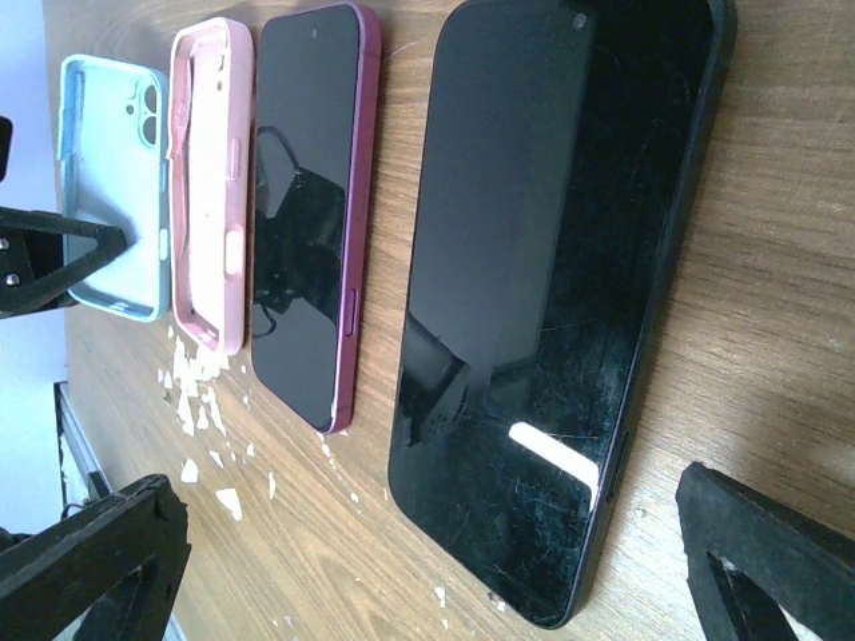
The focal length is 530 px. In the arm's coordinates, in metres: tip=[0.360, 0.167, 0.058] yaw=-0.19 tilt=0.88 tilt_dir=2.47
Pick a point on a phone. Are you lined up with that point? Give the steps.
Phone: pixel (571, 112)
Going straight down, the gripper lands at: (549, 453)
Gap right in the picture: about 0.007 m
Gap up in the picture: about 0.075 m
Picture right, in the arm's axes = (cos(yaw), sin(yaw)) = (cos(-0.19), sin(-0.19)) = (0.982, -0.189)
Picture up, in the arm's axes = (-sin(yaw), cos(yaw)) = (0.189, 0.982)
Move = gap right * picture right + gap up * picture up = 0.007 * (0.982, -0.189) + 0.075 * (0.189, 0.982) = (0.021, 0.072) m
New position = tip + move = (0.360, 0.167) + (0.021, 0.072) = (0.381, 0.239) m
Length of the move = sqrt(0.021^2 + 0.072^2) = 0.075 m
Lined up (within 0.02 m)? 0.075 >= 0.02, so no
